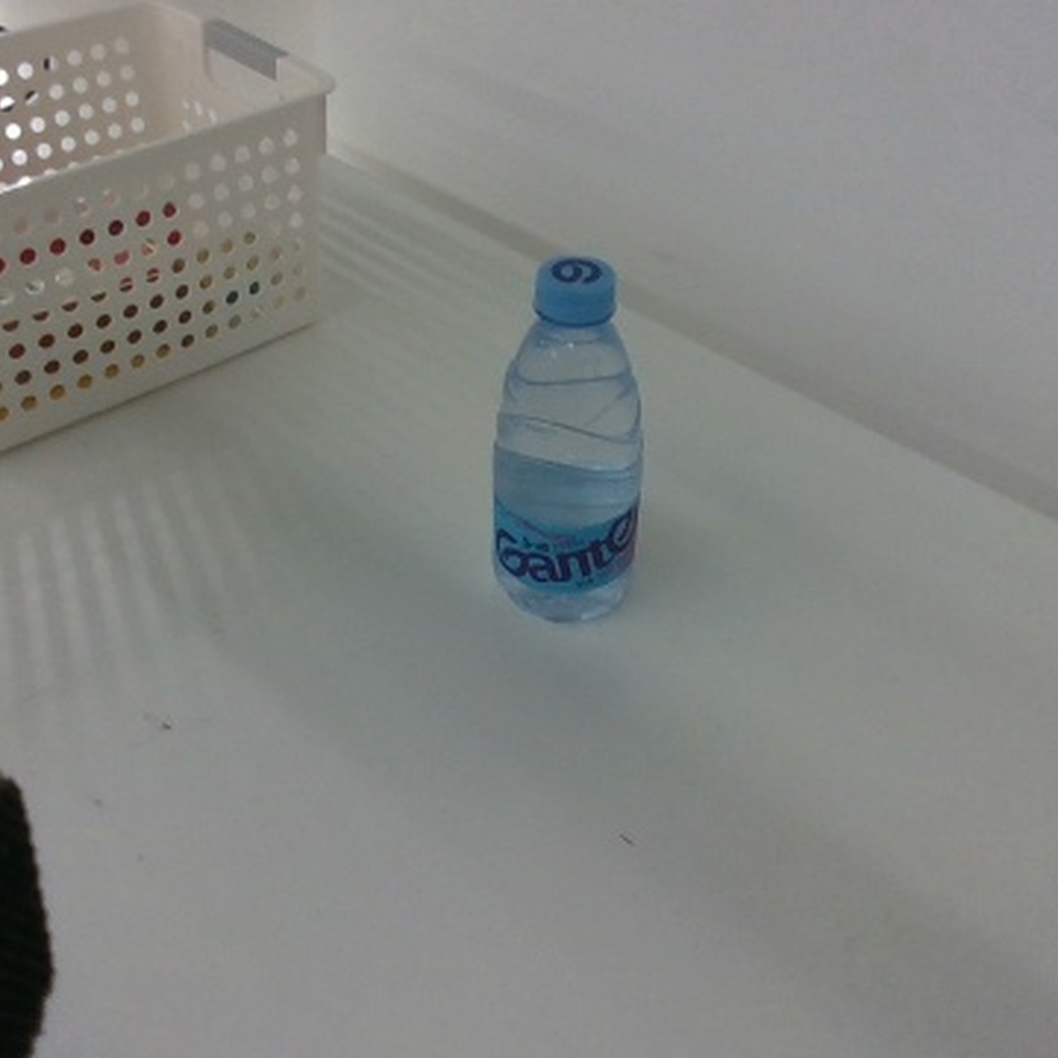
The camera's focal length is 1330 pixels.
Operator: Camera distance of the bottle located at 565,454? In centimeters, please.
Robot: 54.3 centimeters
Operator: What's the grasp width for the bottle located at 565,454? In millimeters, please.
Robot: 60 millimeters
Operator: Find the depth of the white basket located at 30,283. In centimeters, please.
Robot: 64.1 centimeters
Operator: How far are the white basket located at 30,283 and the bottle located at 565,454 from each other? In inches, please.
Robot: 11.2 inches
